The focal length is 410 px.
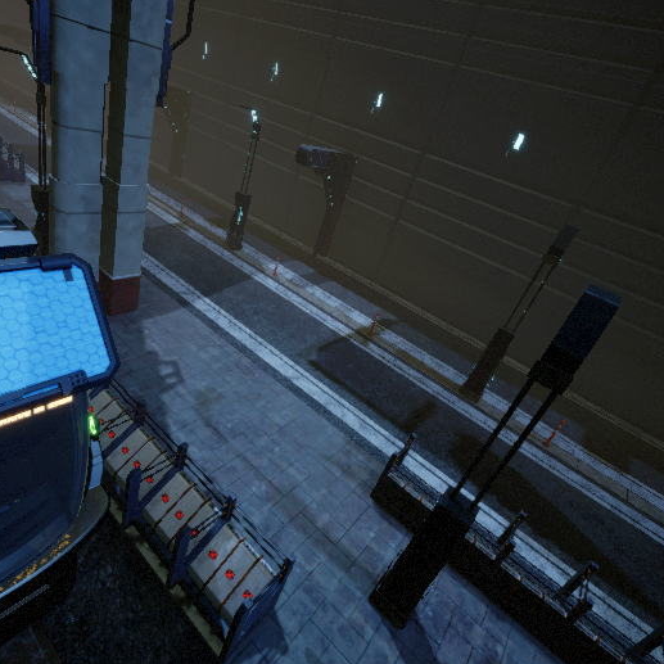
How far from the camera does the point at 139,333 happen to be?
10.7 metres

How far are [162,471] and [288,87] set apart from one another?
19.3 metres

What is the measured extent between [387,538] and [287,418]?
11.0 feet

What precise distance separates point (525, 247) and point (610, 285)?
9.73 ft

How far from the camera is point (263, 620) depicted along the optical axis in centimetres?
607

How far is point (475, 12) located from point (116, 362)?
17251 millimetres

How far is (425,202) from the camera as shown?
17146 millimetres

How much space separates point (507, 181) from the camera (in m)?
15.7

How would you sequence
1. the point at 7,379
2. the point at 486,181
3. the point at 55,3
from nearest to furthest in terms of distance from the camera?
the point at 7,379 → the point at 55,3 → the point at 486,181

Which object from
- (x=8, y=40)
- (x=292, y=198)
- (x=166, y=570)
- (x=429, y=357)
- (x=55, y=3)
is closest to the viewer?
(x=166, y=570)

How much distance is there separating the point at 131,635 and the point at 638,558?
10372 millimetres

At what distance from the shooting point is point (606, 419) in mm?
14978

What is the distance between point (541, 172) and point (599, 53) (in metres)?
3.64

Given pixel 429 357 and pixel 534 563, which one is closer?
pixel 534 563

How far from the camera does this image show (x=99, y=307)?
13.3ft

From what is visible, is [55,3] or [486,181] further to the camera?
[486,181]

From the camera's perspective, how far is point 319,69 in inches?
729

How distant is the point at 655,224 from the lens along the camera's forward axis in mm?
13563

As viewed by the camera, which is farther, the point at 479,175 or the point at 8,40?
the point at 8,40

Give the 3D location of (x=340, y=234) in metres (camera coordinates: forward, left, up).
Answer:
(20.02, -0.39, 4.82)

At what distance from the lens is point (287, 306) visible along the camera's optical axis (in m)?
14.7

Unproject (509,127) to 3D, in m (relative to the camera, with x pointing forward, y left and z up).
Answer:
(15.03, -6.35, 7.40)

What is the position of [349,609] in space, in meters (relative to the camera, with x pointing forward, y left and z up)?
(6.64, -0.26, -4.33)
